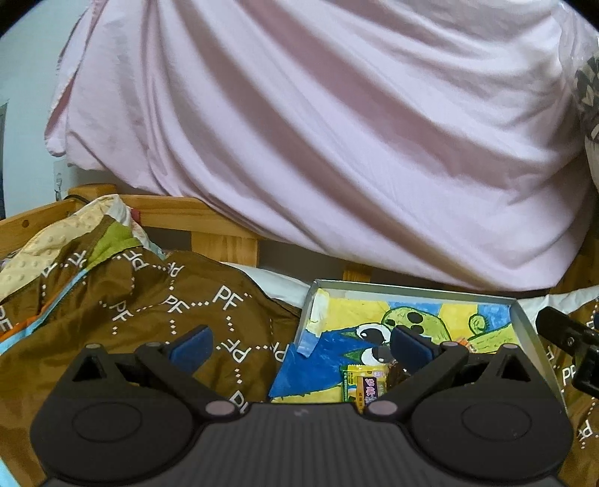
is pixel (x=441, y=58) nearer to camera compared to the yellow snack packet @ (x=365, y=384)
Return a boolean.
False
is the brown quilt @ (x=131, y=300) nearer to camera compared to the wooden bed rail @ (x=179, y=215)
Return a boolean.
True
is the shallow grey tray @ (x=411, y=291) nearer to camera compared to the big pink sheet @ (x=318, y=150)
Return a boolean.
False
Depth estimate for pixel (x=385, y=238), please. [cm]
Around 39.4cm
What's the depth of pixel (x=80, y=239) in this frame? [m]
Around 0.278m
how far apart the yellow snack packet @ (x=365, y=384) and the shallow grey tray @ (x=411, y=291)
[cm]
Around 18.3cm
